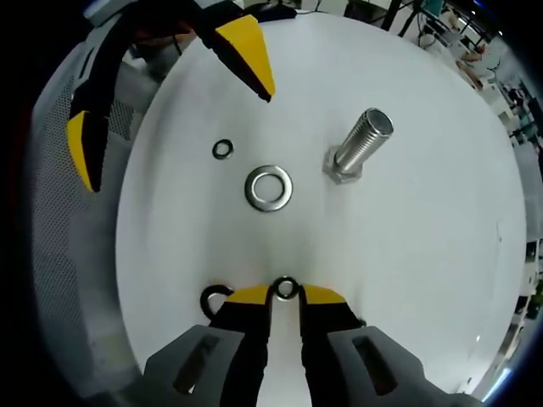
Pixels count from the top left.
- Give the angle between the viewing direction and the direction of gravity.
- 11°.
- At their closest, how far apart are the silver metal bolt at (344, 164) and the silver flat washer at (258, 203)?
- 26 mm.
